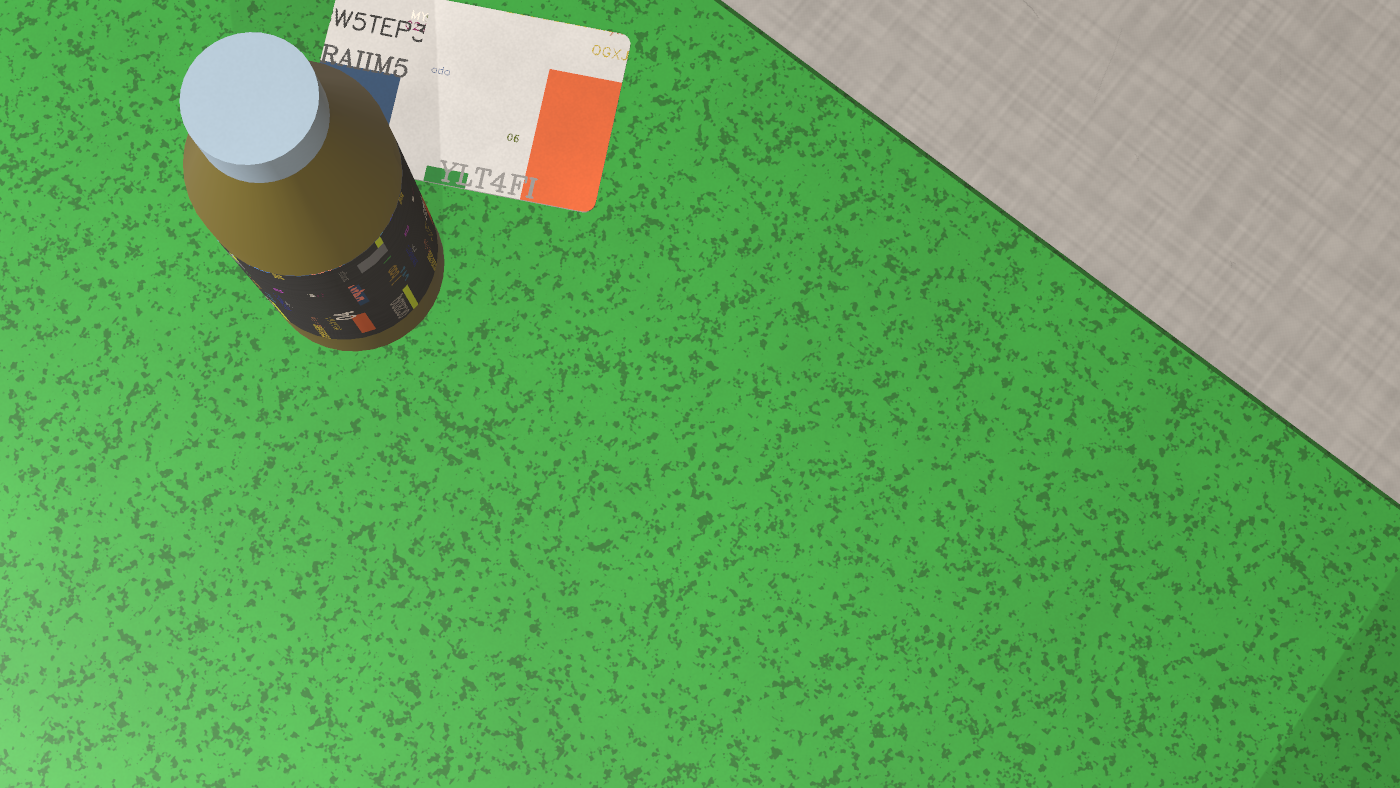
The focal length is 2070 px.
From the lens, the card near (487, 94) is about 59.1 cm away.
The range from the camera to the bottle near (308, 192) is 46.6 cm.
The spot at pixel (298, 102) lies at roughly 44.5 cm from the camera.
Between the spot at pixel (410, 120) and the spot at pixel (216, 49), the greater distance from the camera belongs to the spot at pixel (410, 120).
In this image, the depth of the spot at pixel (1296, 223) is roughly 127.1 cm.
